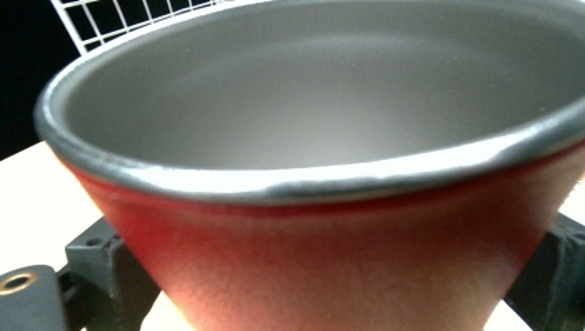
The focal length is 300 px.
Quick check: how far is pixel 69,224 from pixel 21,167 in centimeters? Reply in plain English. It's about 15.4 centimeters.
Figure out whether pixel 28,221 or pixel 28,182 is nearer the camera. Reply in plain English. Pixel 28,221 is in front.
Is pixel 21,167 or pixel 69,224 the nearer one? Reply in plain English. It looks like pixel 69,224 is nearer.
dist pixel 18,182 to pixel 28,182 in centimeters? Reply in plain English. roughly 1.3 centimeters
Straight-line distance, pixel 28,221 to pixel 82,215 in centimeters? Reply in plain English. Somewhere around 5.4 centimeters.
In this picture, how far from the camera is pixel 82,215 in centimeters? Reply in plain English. About 28.5 centimeters from the camera.
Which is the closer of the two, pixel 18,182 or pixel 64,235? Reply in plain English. The nearer one is pixel 64,235.
